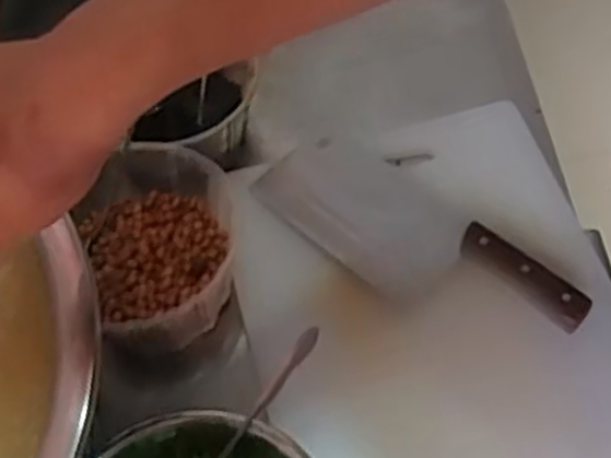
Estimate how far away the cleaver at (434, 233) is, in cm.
70.2
